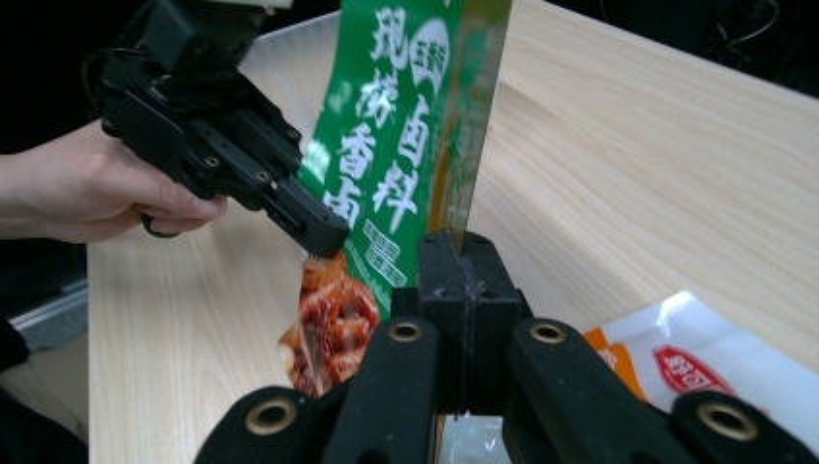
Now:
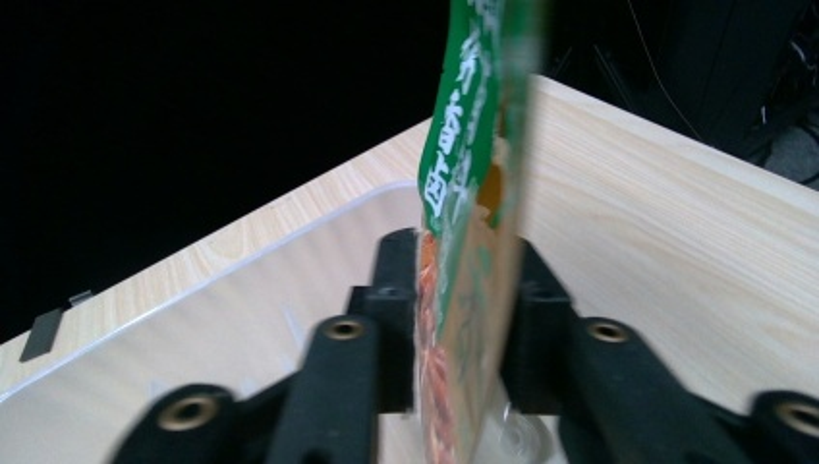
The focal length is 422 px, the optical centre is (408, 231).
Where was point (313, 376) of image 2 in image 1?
on the gripper
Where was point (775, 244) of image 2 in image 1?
[623, 60]
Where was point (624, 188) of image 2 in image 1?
[548, 39]
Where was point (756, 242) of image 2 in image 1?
[613, 59]
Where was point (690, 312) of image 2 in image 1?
[570, 84]
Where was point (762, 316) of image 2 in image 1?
[605, 84]
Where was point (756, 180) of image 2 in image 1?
[623, 36]
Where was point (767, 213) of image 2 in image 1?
[624, 49]
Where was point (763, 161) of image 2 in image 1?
hidden
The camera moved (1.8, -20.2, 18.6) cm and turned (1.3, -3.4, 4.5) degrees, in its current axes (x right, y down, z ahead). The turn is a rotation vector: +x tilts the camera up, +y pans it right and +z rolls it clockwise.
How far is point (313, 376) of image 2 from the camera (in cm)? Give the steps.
Same point in image 1: it moves with the camera, so can't triangulate
Depth by eye ≈ 6.0 cm
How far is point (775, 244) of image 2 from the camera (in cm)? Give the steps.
Same point in image 1: (623, 60)
Lens distortion: small
Corrected for the turn = (623, 60) rotated by (-1.3, 3.4, -4.5) degrees = (639, 48)
Parallax in y = 48 - 244 = -196 px
Pixels from centre = 48 - 231 = -183 px
Depth = (focal length * move down - pixels from centre * move ahead) / parallax = (422 * (-20.2) - (-183) * 18.6) / (-196) = (-8524.4 - (-3403.8)) / (-196) = -5120.6 / (-196) = 26.1 cm
